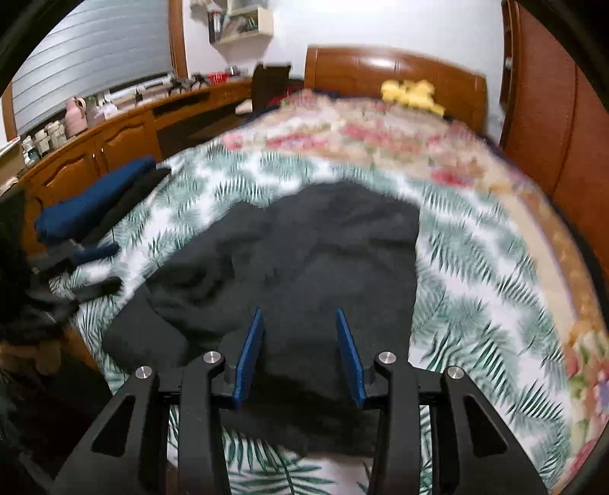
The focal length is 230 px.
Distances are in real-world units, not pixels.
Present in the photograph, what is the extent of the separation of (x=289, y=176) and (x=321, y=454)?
519 millimetres

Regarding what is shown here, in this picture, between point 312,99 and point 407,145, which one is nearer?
point 407,145

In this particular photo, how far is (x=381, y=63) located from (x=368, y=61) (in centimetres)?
9.9

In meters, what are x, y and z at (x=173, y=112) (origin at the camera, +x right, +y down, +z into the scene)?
(-0.725, -0.839, 1.037)

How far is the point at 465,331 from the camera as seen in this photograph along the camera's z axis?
0.739 feet

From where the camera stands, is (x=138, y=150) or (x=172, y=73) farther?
(x=172, y=73)

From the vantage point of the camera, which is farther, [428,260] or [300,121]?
[300,121]

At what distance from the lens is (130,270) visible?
0.294 meters

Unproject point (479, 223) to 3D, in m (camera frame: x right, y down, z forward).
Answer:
(0.383, -0.068, 0.379)

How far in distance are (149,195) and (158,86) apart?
4.662ft

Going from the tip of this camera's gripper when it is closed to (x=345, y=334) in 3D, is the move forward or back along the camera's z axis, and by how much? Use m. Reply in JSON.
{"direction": "back", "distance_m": 0.034}

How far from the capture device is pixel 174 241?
350 millimetres

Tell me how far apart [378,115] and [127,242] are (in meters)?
1.338

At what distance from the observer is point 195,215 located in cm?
41.3

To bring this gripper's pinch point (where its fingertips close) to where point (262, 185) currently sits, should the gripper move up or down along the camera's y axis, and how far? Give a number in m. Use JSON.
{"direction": "up", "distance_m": 0.192}

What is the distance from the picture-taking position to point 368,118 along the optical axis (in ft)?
3.438

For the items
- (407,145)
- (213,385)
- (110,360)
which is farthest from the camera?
(407,145)

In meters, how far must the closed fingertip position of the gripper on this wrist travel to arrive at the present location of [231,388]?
0.068

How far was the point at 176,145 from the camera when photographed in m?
1.181

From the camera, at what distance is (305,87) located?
1.484 meters

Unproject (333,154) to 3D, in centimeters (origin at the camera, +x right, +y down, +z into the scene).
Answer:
(10.6, -29.9, 63.7)

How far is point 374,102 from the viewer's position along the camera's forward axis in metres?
1.189

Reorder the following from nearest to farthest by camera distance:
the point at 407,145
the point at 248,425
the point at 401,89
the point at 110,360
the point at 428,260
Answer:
the point at 248,425 < the point at 110,360 < the point at 428,260 < the point at 407,145 < the point at 401,89

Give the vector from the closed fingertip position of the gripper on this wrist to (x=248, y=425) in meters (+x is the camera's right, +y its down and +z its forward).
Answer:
(-0.042, 0.104, 0.024)

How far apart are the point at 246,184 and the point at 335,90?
146.5cm

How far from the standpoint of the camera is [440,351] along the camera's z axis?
0.211m

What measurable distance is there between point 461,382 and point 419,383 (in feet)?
0.055
